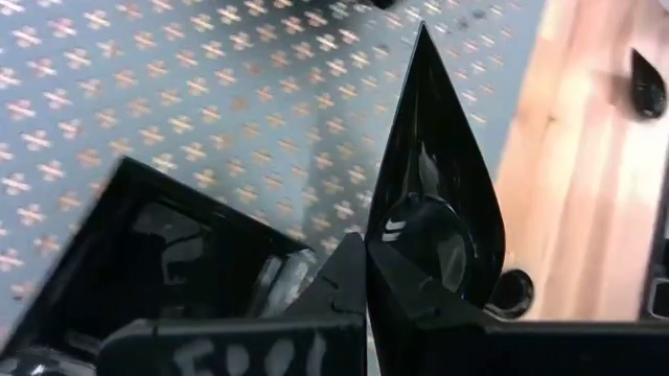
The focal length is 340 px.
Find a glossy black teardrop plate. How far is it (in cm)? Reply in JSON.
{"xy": [649, 88], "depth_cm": 39.5}
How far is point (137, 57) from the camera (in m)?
0.125
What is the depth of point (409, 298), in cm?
6.7
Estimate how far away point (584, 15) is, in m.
0.386
